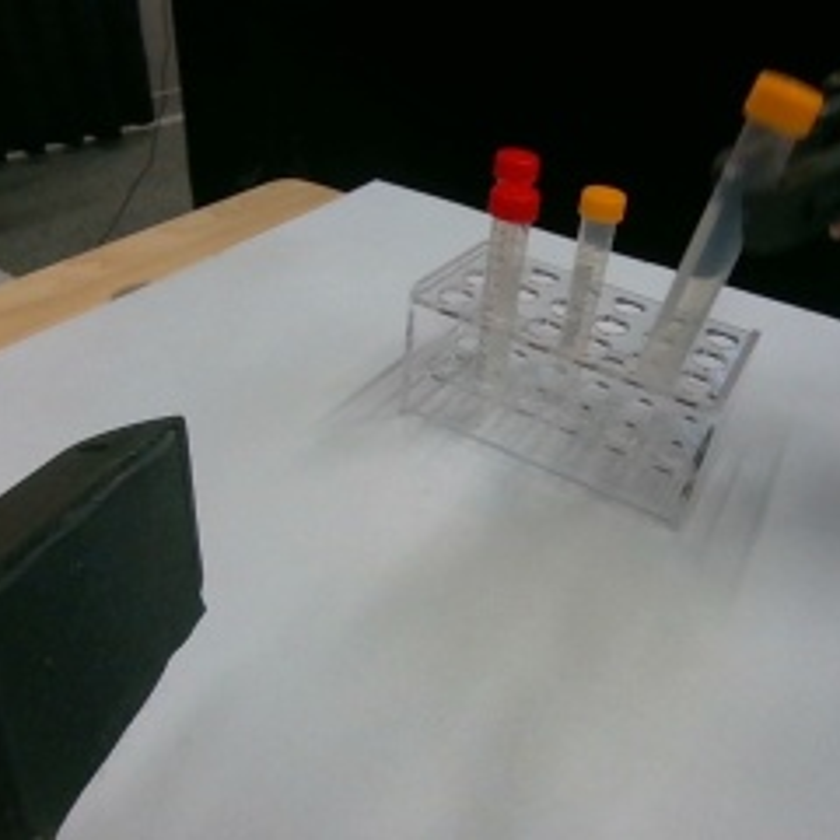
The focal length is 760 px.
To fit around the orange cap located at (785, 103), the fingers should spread 0.020 m.
